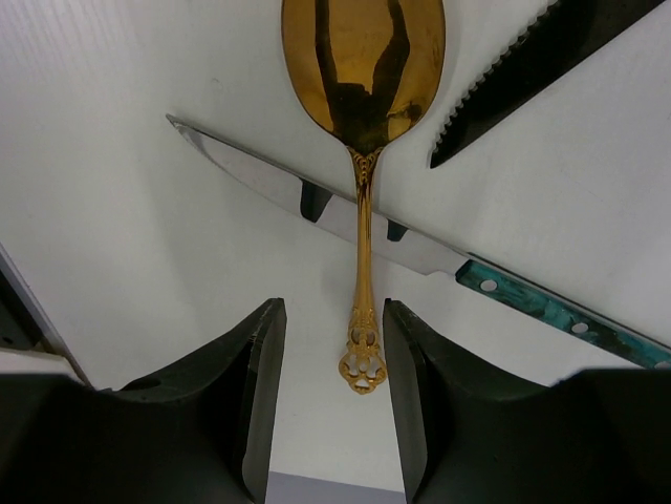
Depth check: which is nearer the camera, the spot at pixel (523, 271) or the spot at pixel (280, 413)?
the spot at pixel (523, 271)
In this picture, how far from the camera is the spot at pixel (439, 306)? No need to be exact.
7 inches
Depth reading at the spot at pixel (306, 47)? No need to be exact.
4 inches
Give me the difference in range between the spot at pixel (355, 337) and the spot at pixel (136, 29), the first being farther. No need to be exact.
3 inches
